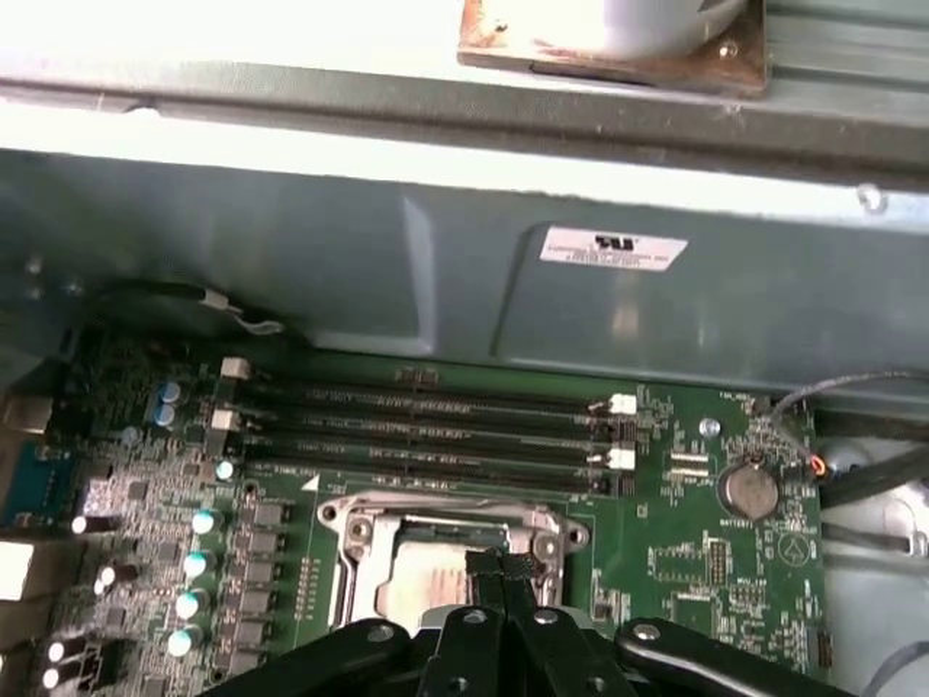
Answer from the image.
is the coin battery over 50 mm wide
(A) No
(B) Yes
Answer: (A) No
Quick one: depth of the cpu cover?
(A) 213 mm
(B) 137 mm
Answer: (A) 213 mm
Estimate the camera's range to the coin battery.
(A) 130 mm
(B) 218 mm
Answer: (B) 218 mm
